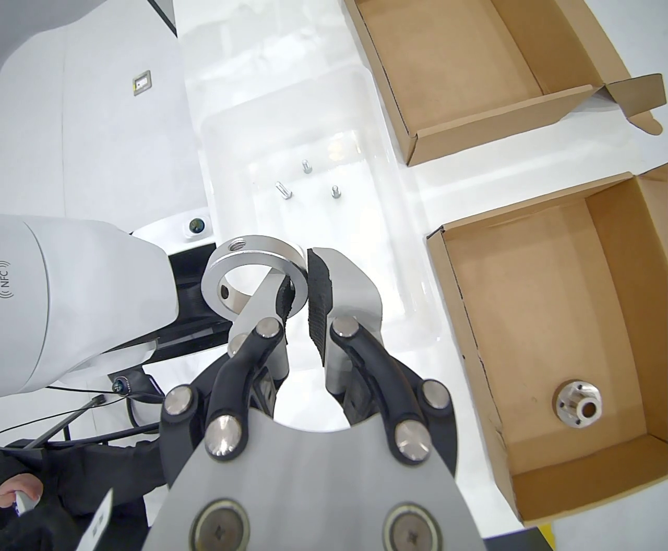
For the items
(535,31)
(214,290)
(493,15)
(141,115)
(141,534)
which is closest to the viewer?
(214,290)

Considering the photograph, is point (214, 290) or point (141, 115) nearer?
point (214, 290)

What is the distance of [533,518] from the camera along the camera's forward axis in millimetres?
220

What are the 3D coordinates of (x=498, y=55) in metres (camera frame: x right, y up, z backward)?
(0.249, 0.298, -0.316)

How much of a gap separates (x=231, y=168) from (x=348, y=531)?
0.375 m

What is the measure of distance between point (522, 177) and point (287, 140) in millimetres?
318

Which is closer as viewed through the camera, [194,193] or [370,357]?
[370,357]

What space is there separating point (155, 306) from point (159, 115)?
1.214 m

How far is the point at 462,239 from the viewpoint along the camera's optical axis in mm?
312

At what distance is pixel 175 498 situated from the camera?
47mm

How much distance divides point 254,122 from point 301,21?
23.0 centimetres

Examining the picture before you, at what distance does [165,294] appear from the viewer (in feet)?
1.331

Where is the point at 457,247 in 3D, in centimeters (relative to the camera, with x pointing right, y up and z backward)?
(17.4, 2.6, -31.2)

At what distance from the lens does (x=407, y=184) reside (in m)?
0.331

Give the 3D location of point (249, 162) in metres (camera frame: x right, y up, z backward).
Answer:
(-0.107, 0.158, -0.371)

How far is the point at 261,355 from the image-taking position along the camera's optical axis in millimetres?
81

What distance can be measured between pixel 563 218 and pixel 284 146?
0.386m

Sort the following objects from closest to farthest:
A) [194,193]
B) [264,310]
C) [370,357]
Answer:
[370,357] < [264,310] < [194,193]

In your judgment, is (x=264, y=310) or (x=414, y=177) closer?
(x=264, y=310)

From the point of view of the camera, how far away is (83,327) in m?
0.286

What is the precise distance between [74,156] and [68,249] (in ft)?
5.081

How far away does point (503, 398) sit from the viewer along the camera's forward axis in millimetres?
289

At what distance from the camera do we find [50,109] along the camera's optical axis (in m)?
1.360
